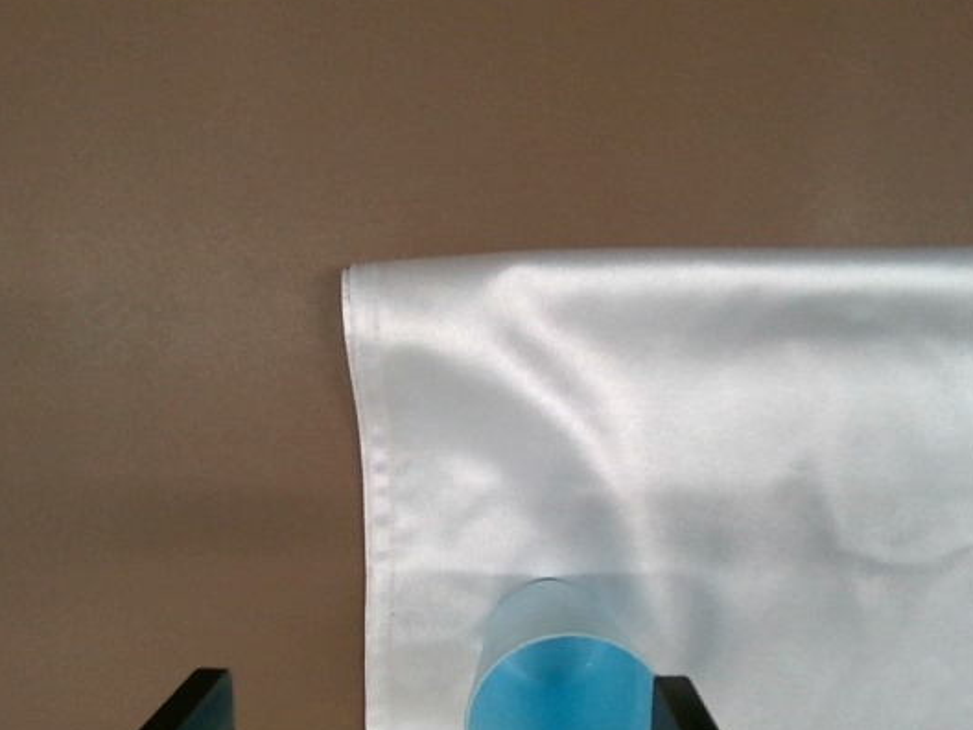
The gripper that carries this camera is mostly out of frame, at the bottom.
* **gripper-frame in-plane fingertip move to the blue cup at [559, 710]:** 4.2cm right / 7.5cm down
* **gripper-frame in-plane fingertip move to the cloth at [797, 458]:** 15.1cm right / 3.9cm up
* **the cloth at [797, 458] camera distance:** 32.5cm
